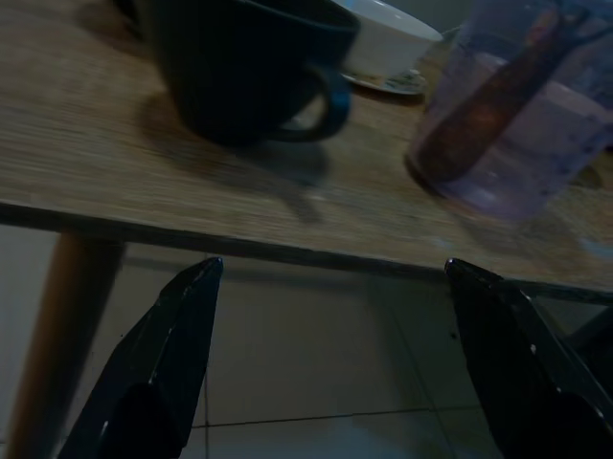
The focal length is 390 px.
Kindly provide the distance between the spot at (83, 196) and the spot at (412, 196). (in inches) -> 6.4 in
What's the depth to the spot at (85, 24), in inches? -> 9.5 in
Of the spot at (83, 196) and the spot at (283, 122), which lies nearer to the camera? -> the spot at (83, 196)
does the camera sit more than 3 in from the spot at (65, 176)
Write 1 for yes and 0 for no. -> 1
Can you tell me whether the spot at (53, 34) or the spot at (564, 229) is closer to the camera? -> the spot at (53, 34)
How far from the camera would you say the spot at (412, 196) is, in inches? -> 8.8 in
